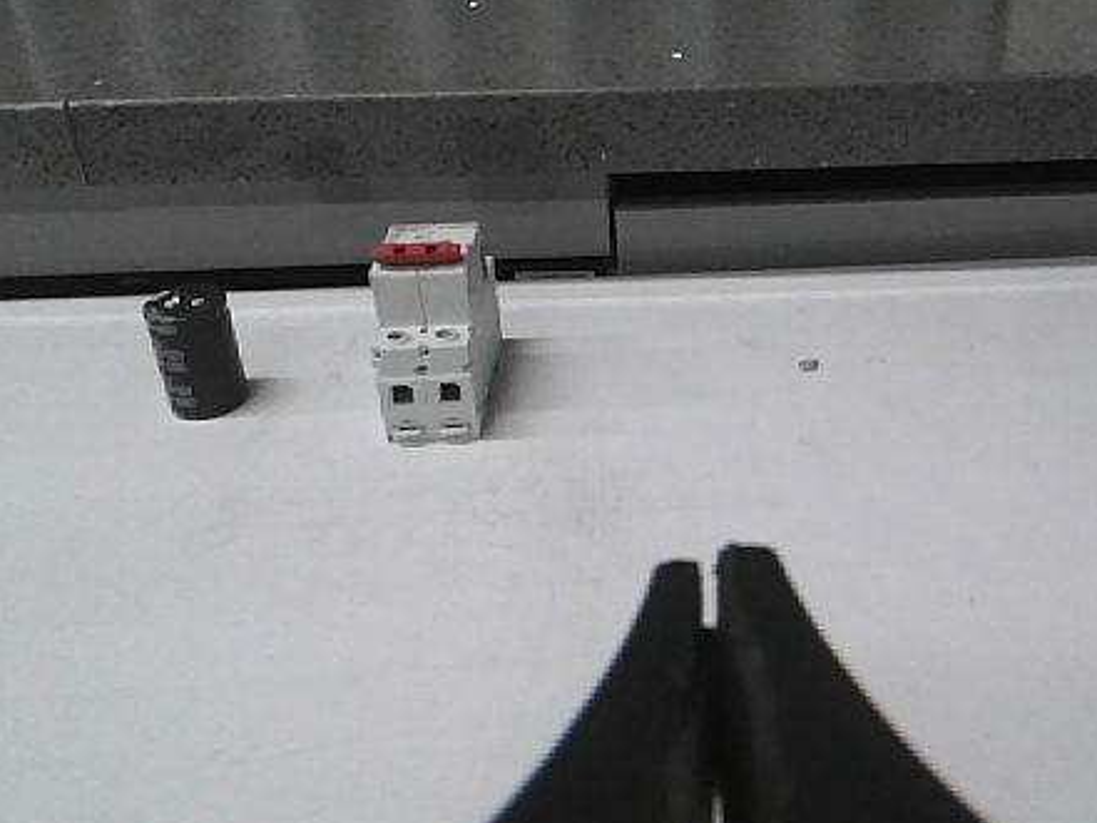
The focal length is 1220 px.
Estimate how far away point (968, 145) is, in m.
0.545
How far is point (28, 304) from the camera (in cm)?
58.0
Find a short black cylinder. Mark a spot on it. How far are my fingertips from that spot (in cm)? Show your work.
Where the fingertips would meet: pixel (735, 650), depth ~ 11.7 cm
Short black cylinder: pixel (200, 351), depth ~ 47.2 cm
Forward = object depth - fingertip depth = 47.2 - 11.7 = 35.5 cm
Right of the fingertips ~ -19.6 cm
Down from the fingertips ~ -1.8 cm
Distance = sqrt(forward**2 + right**2 + down**2) = sqrt(35.5**2 + (-19.6)**2 + (-1.8)**2) = 40.6 cm
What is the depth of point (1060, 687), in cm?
34.9
